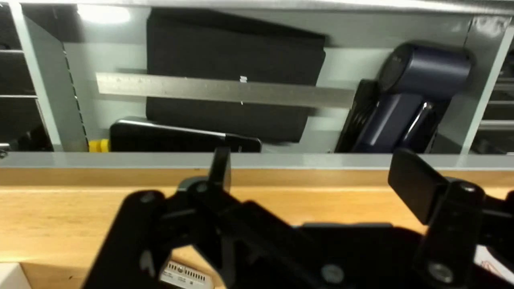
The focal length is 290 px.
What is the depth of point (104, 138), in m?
0.42
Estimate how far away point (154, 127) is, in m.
0.39
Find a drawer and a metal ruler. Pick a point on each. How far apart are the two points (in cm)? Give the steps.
Drawer: at (52, 76), depth ≈ 34.5 cm
Metal ruler: at (225, 91), depth ≈ 34.6 cm
Difference across the image ≈ 20.3 cm
Depth difference = 34.6 - 34.5 = 0.1 cm
Total distance = √(difference across the image² + depth difference²) = √(20.3² + 0.1²) = 20.3 cm
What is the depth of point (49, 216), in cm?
28.5
